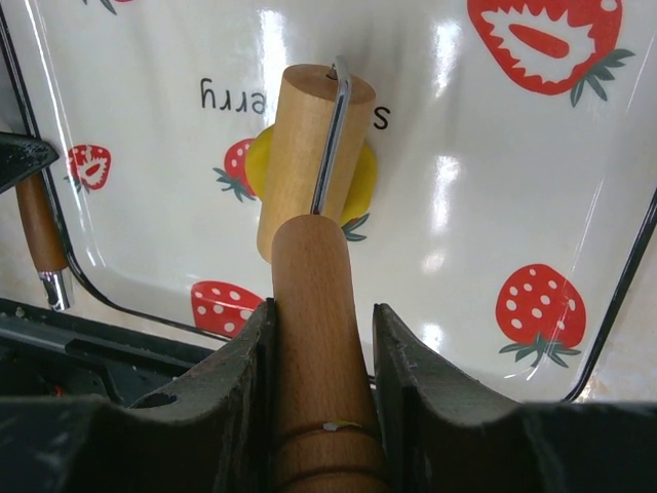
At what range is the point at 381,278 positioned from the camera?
258 millimetres

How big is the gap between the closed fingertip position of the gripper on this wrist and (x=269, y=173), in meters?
0.08

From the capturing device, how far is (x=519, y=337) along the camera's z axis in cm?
24.4

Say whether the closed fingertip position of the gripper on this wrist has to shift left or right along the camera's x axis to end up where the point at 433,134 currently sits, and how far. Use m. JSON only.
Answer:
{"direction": "right", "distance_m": 0.048}

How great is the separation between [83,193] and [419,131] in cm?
23.8

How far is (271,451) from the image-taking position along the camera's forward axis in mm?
102

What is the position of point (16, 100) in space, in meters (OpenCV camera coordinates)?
(-0.201, -0.095, 0.293)

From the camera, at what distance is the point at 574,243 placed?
0.21m

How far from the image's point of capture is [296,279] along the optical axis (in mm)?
140

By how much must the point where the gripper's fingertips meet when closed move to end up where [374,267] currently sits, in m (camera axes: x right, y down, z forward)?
(0.025, -0.009, 0.108)

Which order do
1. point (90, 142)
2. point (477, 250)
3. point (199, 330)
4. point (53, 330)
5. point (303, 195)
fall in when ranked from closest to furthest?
point (303, 195)
point (477, 250)
point (90, 142)
point (199, 330)
point (53, 330)

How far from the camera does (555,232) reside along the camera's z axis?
0.21 m

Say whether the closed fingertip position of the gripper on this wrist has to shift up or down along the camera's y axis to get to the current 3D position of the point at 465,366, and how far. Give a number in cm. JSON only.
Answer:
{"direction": "down", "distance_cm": 5.2}

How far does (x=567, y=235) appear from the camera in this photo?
0.683 feet

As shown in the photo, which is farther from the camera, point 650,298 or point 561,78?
point 650,298

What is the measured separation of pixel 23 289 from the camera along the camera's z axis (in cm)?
40.2

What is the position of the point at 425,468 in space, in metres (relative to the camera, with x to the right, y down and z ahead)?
(0.017, 0.038, 0.075)

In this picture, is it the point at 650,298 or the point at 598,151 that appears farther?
the point at 650,298

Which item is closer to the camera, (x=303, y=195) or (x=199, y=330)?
(x=303, y=195)

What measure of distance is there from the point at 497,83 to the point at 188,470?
18.9 centimetres

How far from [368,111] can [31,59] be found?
224 mm

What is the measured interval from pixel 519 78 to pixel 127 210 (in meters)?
0.25

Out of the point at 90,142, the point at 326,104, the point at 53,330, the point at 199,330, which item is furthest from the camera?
the point at 53,330

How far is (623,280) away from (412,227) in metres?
0.11

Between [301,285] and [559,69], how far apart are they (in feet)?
0.46

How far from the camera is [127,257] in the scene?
330mm

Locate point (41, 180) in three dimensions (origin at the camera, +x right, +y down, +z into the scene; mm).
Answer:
(-199, -46, 314)
